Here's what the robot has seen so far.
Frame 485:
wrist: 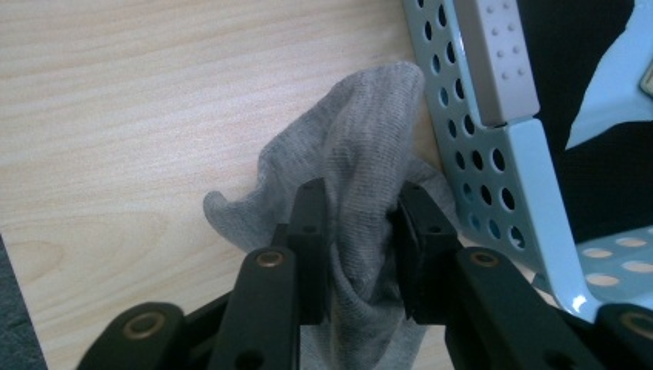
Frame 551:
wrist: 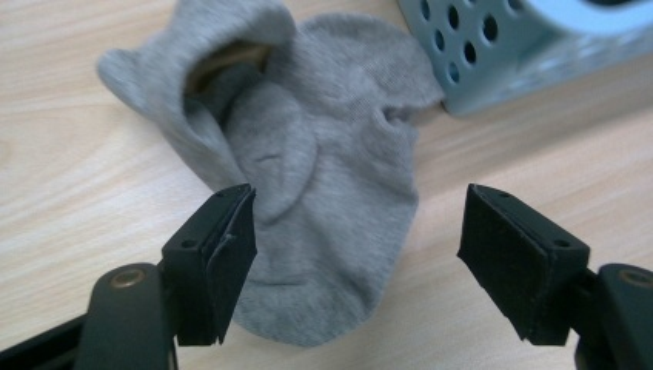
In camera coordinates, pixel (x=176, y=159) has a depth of 6 inches.
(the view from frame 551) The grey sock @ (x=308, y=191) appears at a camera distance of 5 inches.
